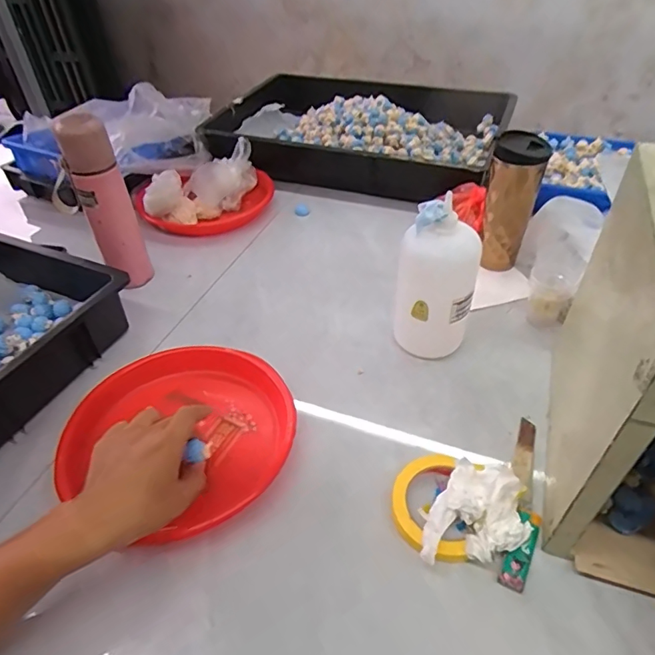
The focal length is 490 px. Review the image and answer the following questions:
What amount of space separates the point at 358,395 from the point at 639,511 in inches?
12.24

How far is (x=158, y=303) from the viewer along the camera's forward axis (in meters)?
0.752

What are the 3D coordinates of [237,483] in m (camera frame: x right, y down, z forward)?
(-0.093, 0.161, 0.507)

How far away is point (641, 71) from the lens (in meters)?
1.709

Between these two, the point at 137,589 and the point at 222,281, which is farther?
the point at 222,281

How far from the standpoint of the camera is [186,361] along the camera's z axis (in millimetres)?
638

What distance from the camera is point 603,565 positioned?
0.450 m

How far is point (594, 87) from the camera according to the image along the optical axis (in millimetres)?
1814

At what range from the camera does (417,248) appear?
1.885 feet

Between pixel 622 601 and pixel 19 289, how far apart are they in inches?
33.37

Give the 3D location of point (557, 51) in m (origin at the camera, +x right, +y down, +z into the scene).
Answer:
(0.850, -1.023, 1.840)

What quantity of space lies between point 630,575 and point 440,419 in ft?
0.762

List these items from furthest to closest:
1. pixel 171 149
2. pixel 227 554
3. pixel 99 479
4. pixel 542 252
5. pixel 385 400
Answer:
pixel 171 149 > pixel 542 252 > pixel 385 400 > pixel 227 554 > pixel 99 479

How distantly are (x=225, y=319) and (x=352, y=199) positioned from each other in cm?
39.8

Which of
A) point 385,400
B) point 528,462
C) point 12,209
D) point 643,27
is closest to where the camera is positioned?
point 528,462

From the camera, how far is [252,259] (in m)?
0.844

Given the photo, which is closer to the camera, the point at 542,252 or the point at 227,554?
the point at 227,554

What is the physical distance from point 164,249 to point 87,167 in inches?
9.24

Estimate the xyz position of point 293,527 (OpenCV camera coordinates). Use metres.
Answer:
(-0.034, 0.200, 0.491)

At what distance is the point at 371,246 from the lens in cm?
84.8

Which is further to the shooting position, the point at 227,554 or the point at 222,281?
the point at 222,281

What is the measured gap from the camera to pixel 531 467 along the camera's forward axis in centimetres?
53.2
